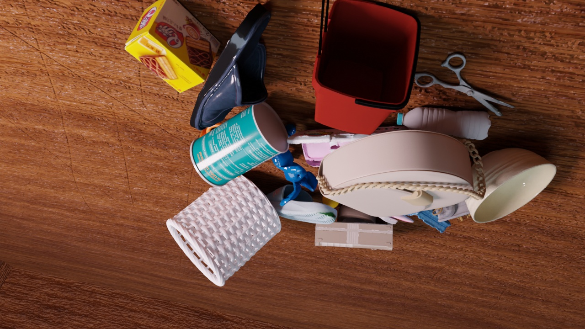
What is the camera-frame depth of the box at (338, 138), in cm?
72.8
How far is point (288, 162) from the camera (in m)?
0.787
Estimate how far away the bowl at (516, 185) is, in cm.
71.2
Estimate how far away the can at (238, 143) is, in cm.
73.9
